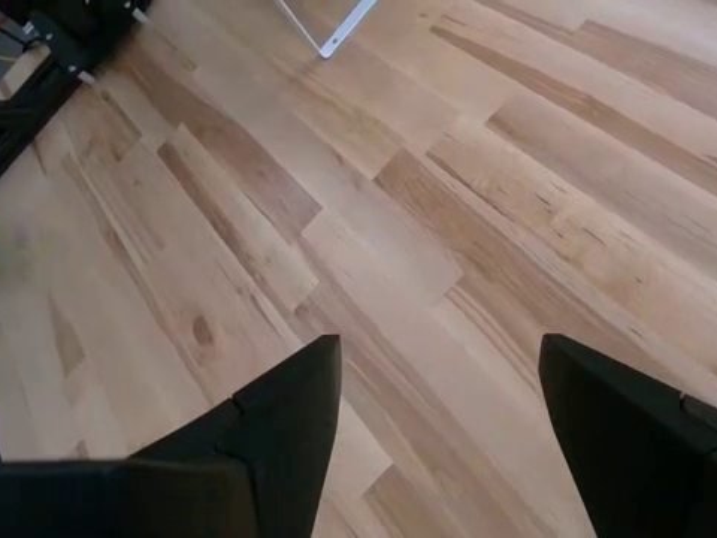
The depth of pixel (135, 269) is 0.508 m.
Weighing pixel (218, 377) against pixel (669, 69) for camera distance, the nearer is pixel (669, 69).
In this photo, of pixel (274, 263) and pixel (87, 215), the one closer to the camera is pixel (274, 263).
